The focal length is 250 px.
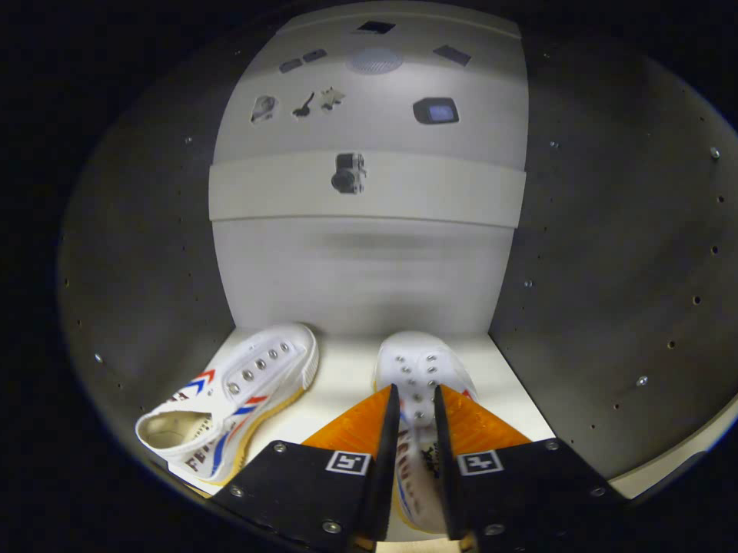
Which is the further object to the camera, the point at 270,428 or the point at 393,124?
the point at 393,124

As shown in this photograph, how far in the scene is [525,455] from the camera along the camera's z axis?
0.05 metres

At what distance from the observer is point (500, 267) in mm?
252

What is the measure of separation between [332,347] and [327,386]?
0.213ft

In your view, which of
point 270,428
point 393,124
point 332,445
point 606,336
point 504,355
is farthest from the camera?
point 504,355

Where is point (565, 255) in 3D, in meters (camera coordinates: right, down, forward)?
(0.152, -0.022, 0.154)

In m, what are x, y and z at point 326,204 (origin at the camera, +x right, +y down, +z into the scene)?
(-0.044, -0.079, 0.234)

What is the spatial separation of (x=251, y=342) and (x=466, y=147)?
290 mm

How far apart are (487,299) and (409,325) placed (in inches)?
3.93

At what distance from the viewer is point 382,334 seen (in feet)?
0.97

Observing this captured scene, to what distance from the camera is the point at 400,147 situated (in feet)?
0.69

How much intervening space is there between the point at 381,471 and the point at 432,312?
23.2 cm

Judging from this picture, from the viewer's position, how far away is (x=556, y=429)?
5.04 inches

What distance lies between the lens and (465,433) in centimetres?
8.0

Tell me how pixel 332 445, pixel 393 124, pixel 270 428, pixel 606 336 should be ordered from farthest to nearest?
pixel 393 124 > pixel 270 428 > pixel 606 336 > pixel 332 445

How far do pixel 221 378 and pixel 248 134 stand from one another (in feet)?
0.86

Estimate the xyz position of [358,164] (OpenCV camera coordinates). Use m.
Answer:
(-0.015, -0.121, 0.218)

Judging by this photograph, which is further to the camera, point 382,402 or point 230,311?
point 230,311

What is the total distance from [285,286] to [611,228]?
30.3cm

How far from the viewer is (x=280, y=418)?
0.18 meters

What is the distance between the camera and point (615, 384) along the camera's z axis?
0.274 feet

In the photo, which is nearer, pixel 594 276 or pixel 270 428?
pixel 594 276

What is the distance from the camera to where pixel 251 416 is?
135mm
